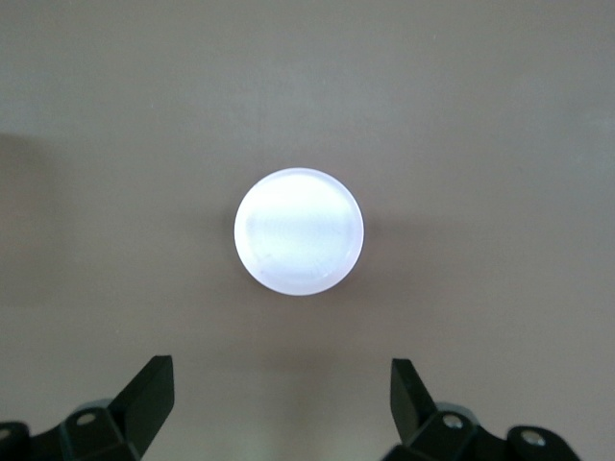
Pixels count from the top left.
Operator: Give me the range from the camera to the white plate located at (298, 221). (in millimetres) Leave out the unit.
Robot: 544
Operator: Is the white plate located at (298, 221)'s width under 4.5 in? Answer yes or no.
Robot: no
